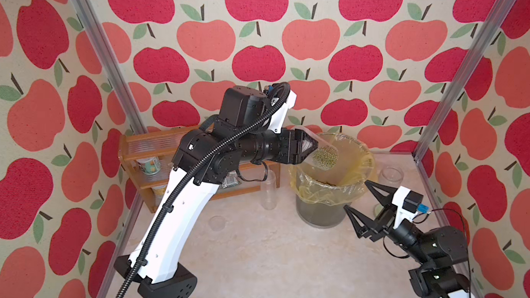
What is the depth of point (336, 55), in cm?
95.7
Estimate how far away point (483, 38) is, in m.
0.860
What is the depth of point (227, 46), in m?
0.922
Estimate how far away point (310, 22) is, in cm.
87.2
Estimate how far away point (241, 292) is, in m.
0.858
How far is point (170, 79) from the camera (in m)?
1.011
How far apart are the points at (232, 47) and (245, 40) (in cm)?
4.7
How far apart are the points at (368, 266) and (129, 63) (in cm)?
104.9
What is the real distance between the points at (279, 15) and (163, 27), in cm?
36.1
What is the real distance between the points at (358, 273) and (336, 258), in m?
0.080
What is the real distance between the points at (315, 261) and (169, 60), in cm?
83.8
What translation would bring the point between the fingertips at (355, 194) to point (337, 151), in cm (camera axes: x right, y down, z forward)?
-4.0, -9.9, 1.1
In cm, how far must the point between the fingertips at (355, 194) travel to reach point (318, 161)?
11.4
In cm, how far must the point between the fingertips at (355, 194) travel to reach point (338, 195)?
14.0
